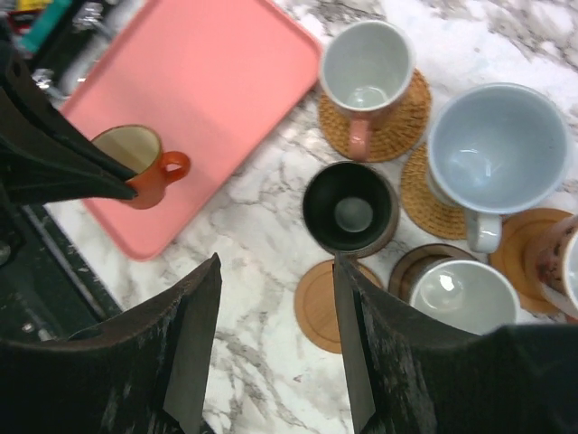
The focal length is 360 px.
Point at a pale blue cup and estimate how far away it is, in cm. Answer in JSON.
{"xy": [497, 149], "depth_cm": 27.1}
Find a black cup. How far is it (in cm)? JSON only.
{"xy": [351, 208], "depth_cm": 34.0}
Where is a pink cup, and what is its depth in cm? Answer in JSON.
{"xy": [366, 68], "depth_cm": 29.8}
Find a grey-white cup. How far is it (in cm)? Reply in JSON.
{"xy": [461, 293], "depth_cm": 28.9}
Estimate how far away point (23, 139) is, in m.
0.19
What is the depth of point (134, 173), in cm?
27.0
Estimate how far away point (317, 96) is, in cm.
36.2
